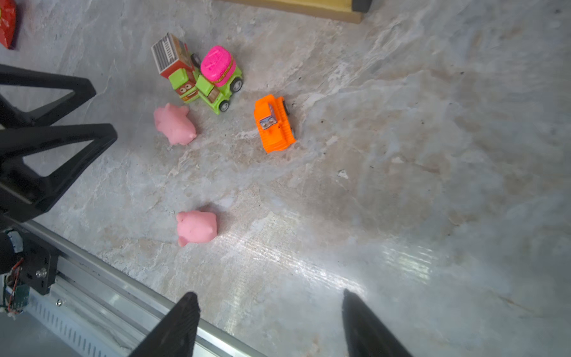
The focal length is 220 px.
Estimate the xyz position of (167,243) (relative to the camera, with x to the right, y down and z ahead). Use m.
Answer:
(-0.141, 0.072, 0.245)

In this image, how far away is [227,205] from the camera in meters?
0.224

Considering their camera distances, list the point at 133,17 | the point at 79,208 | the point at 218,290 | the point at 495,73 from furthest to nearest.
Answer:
the point at 79,208
the point at 133,17
the point at 218,290
the point at 495,73

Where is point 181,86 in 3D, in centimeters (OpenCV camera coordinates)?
(-10.4, -8.6, 20.9)

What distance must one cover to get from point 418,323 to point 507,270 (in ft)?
0.231

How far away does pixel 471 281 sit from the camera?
0.553ft

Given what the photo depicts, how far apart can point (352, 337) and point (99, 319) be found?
0.361 m

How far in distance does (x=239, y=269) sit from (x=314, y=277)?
0.251ft

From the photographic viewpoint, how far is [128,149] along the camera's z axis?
262mm

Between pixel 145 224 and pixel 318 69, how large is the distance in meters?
0.255

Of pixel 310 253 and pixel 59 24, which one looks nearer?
pixel 310 253

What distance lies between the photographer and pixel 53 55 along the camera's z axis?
304 millimetres

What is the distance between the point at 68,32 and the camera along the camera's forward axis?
29.4 centimetres

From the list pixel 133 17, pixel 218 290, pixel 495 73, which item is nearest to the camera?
pixel 495 73

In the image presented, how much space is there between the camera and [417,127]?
17.8 cm

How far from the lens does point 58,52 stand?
30.1 cm

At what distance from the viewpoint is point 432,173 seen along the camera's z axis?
0.574ft

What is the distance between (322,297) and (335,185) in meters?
0.096

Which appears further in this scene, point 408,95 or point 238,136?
point 238,136

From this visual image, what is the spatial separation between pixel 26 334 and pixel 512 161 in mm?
660

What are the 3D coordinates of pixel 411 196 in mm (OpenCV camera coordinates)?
(99, 13, 179)

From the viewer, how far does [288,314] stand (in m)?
0.206

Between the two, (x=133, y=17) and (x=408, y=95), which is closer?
(x=408, y=95)
